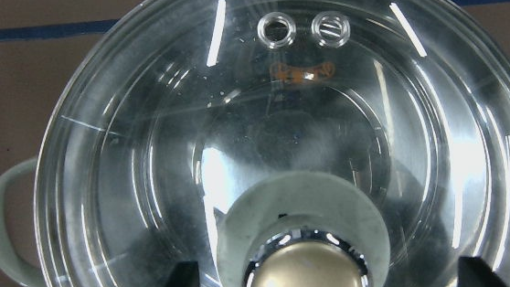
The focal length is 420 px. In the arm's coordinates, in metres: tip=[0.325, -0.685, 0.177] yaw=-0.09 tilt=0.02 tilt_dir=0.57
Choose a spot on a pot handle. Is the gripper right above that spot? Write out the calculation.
Pot handle: at (16, 269)
Going straight down, the gripper lands at: (326, 270)
Gap right in the image: about -0.148 m
Gap up in the image: about -0.018 m
Image right, in the arm's axes = (cos(yaw), sin(yaw)) = (cos(-0.09), sin(-0.09)) = (0.996, -0.090)
Image up, in the arm's axes = (-sin(yaw), cos(yaw)) = (0.090, 0.996)
Move = gap right * image right + gap up * image up = -0.148 * (0.996, -0.090) + (-0.018) * (0.090, 0.996) = (-0.149, -0.005) m
New position = tip + move = (0.325, -0.685) + (-0.149, -0.005) = (0.176, -0.690) m
Length of the move = sqrt((-0.149)^2 + (-0.005)^2) = 0.149 m
Lined up (within 0.02 m)? 0.149 >= 0.02, so no
